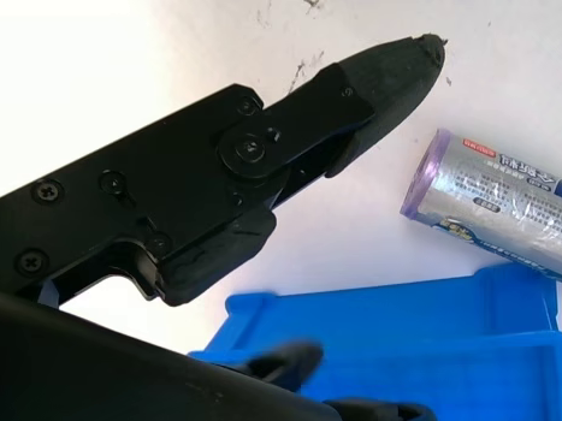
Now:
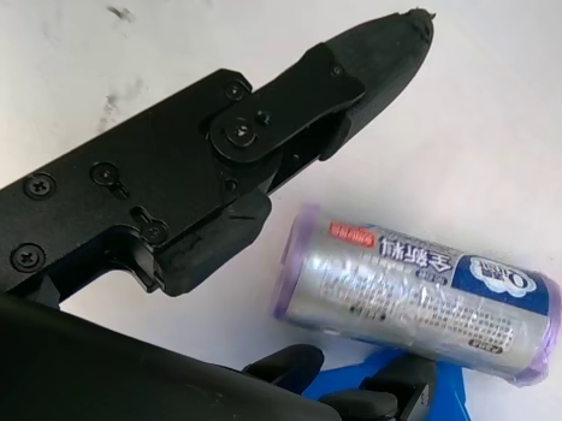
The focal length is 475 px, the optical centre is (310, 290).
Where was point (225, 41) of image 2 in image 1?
[388, 20]
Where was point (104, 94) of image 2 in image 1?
[296, 64]
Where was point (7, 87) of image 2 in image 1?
[229, 59]
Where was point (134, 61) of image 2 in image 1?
[318, 38]
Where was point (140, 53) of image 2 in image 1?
[323, 31]
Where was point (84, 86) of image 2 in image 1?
[282, 56]
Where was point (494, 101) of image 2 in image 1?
out of view
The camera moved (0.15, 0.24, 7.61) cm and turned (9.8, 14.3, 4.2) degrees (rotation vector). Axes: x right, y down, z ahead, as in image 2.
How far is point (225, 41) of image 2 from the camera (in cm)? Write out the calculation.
Match in image 1: (388, 20)
Lens distortion: small
Without the rotation = (388, 20) rotated by (-9.8, -14.3, -4.2) degrees = (252, 120)
Shift in y = 120 - 41 = 79 px
Pixels from centre = 120 - 290 = -170 px
Depth = (focal length · move down - pixels from centre · move ahead) / shift = (475 · 0.24 - (-170) · 7.61) / 79 = (114 - (-1293.7)) / 79 = 1407.7 / 79 = 17.8 cm
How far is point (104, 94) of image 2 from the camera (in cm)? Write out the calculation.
Match in image 1: (296, 64)
Lens distortion: small
Without the rotation = (296, 64) rotated by (-9.8, -14.3, -4.2) degrees = (165, 156)
Shift in y = 156 - 94 = 62 px
Pixels from centre = 156 - 290 = -134 px
Depth = (focal length · move down - pixels from centre · move ahead) / shift = (475 · 0.24 - (-134) · 7.61) / 62 = (114 - (-1019.74)) / 62 = 1133.74 / 62 = 18.3 cm
